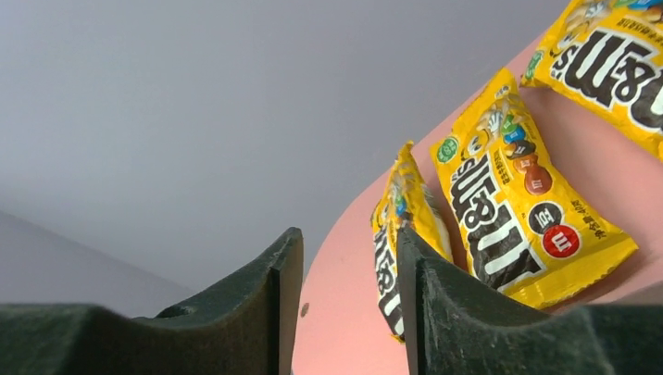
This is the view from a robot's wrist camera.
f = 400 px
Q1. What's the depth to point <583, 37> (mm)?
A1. Measured from the camera, point <583, 37> is 169 millimetres away.

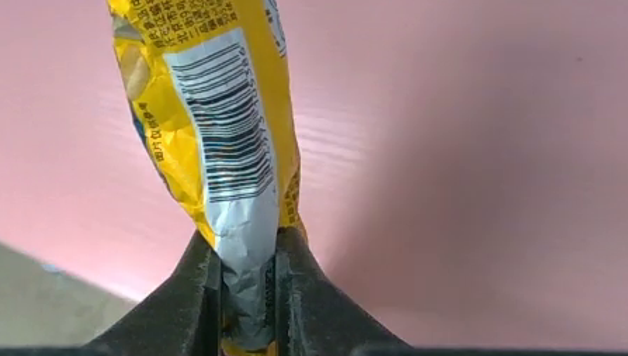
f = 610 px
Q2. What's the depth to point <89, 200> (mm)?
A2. Measured from the camera, point <89, 200> is 230 millimetres away.

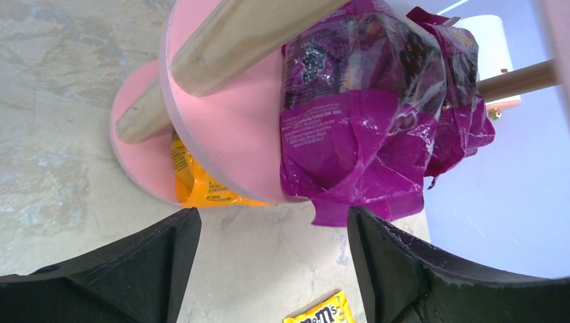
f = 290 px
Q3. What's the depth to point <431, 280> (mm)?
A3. Measured from the camera, point <431, 280> is 64 millimetres away.

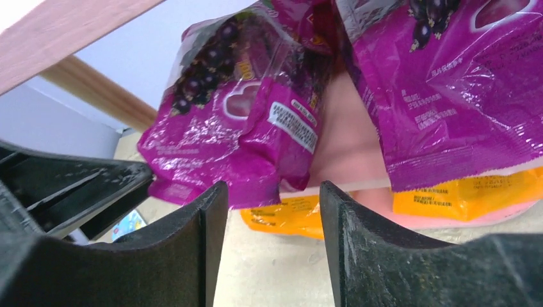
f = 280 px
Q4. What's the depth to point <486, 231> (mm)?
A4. Measured from the camera, point <486, 231> is 296 millimetres away.

